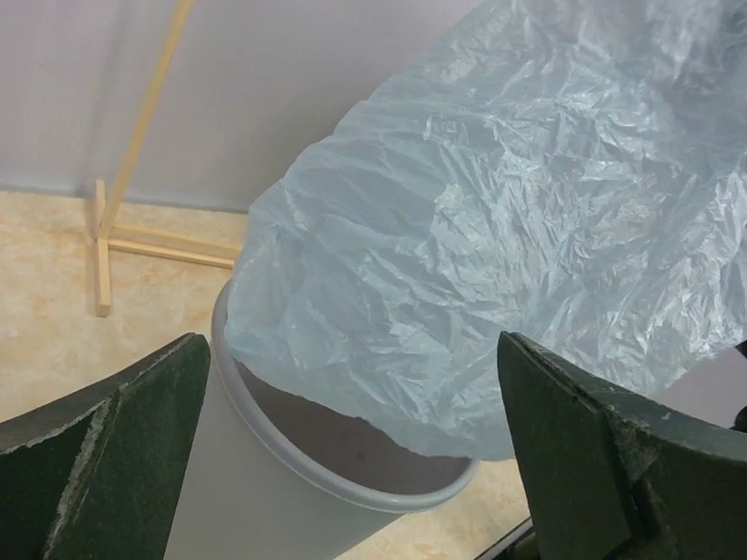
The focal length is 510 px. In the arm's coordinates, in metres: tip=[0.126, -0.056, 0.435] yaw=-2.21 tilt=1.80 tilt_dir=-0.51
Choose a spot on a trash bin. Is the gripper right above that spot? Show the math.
Trash bin: at (301, 478)
Going straight down, the gripper lands: below the image
Offset right in the image ≈ 0.063 m
Offset up in the image ≈ 0.075 m
Image right, in the arm's axes = (cos(yaw), sin(yaw)) = (cos(-2.21), sin(-2.21)) = (-0.597, -0.803)
Image up, in the arm's axes = (-sin(yaw), cos(yaw)) = (0.803, -0.597)
Move = offset right · image right + offset up · image up = 0.063 · (-0.597, -0.803) + 0.075 · (0.803, -0.597) = (0.023, -0.095) m
Goal = tip + move = (0.126, -0.056) + (0.023, -0.095) = (0.149, -0.151) m
Distance to move = √(0.023² + (-0.095)²) = 0.098 m
Lined up (within 0.02 m)? 0.098 ≥ 0.02, so no
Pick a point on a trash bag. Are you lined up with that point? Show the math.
Trash bag: at (552, 195)
Going straight down, the gripper lands: below the image
Offset right in the image ≈ 0.082 m
Offset up in the image ≈ 0.107 m
Image right, in the arm's axes = (cos(yaw), sin(yaw)) = (cos(-2.21), sin(-2.21)) = (-0.597, -0.803)
Image up, in the arm's axes = (-sin(yaw), cos(yaw)) = (0.803, -0.597)
Move = offset right · image right + offset up · image up = 0.082 · (-0.597, -0.803) + 0.107 · (0.803, -0.597) = (0.037, -0.130) m
Goal = tip + move = (0.126, -0.056) + (0.037, -0.130) = (0.163, -0.186) m
Distance to move = √(0.037² + (-0.130)²) = 0.135 m
Lined up (within 0.02 m)? 0.135 ≥ 0.02, so no
